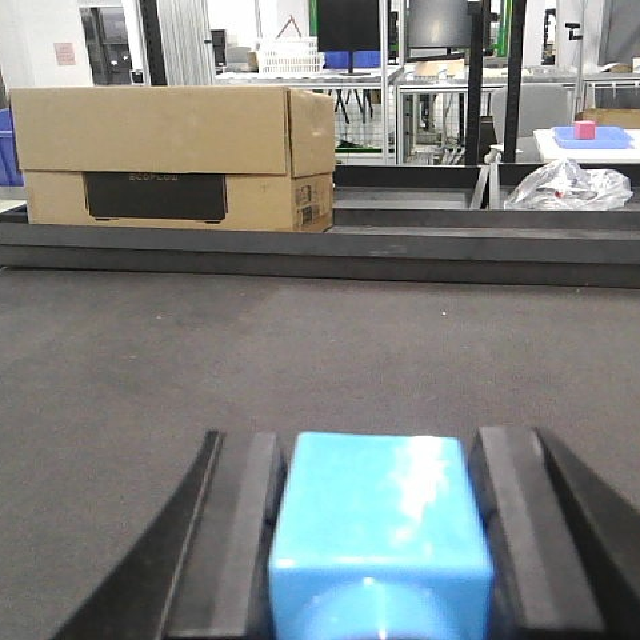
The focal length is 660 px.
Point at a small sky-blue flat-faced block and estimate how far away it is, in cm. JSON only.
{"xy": [383, 512], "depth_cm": 9.0}
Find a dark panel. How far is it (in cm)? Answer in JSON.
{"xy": [156, 198], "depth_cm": 105.9}
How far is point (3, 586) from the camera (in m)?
0.492
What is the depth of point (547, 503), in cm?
9.1
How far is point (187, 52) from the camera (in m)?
2.488
